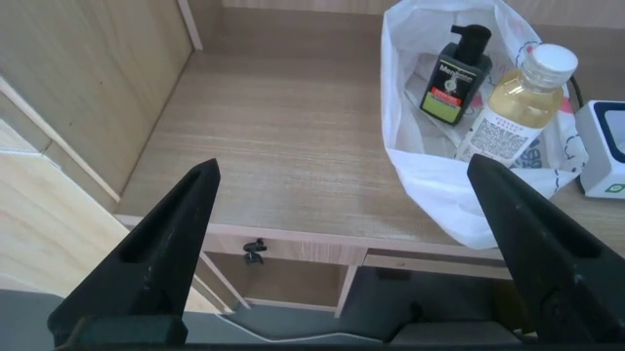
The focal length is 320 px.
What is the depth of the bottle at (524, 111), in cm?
29.4
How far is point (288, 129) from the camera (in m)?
0.470
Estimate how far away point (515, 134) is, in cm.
32.4
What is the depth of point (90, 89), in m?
0.344
